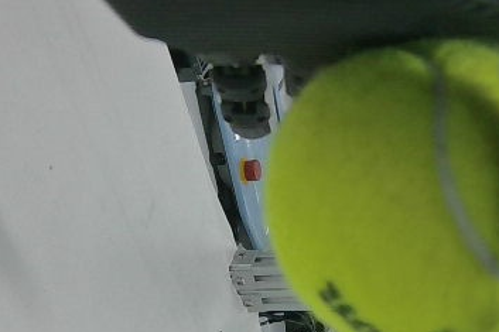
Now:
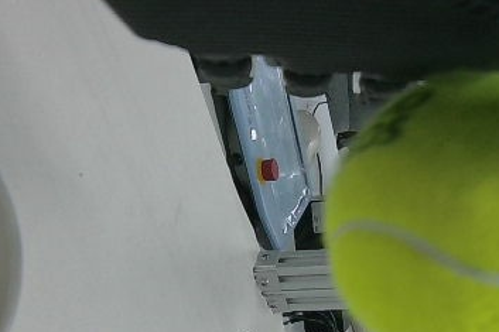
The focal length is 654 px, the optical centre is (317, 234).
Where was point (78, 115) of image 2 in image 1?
[50, 108]
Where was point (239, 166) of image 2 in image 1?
[222, 165]
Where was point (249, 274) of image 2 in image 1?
[225, 273]
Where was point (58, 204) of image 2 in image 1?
[26, 195]
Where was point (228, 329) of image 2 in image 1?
[201, 326]
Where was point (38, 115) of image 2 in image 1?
[9, 107]
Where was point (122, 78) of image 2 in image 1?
[97, 74]
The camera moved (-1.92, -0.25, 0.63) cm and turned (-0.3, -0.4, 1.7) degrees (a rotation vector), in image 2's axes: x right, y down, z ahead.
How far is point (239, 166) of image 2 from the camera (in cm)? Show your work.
Same point in image 1: (222, 165)
Lens distortion: small
Without the rotation = (222, 165) rotated by (0.3, 0.4, -1.7) degrees = (225, 164)
Parallax in x = 225 - 239 = -14 px
Pixels from centre = 225 - 317 = -92 px
Depth = (focal length * move right - pixels from centre * move ahead) / parallax = (654 * (-1.92) - (-92) * 0.63) / (-14) = (-1255.68 - (-57.96)) / (-14) = -1197.72 / (-14) = 85.6 cm
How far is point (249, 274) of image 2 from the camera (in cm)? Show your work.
Same point in image 1: (225, 273)
Lens distortion: small
Without the rotation = (225, 273) rotated by (0.3, 0.4, -1.7) degrees = (231, 272)
Parallax in x = 231 - 249 = -18 px
Pixels from centre = 231 - 317 = -86 px
Depth = (focal length * move right - pixels from centre * move ahead) / parallax = (654 * (-1.92) - (-86) * 0.63) / (-18) = (-1255.68 - (-54.18)) / (-18) = -1201.5 / (-18) = 66.8 cm
